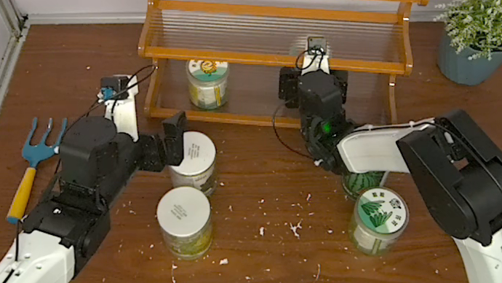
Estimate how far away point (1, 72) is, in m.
1.213
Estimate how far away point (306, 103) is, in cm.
83.2
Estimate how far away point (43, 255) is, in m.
0.554
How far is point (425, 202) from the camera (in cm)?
61.1
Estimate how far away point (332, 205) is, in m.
0.941
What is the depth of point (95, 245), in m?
0.625
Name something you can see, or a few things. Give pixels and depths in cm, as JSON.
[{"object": "tall white tin can", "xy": [183, 213], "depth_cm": 82.6}, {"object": "potted green plant", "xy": [468, 50], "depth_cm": 101.1}, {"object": "wooden three-tier shelf", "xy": [340, 4], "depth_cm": 127.9}]
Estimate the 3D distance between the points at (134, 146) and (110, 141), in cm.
10.6
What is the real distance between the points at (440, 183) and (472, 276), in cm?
14.7
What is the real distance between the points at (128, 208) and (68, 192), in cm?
32.3
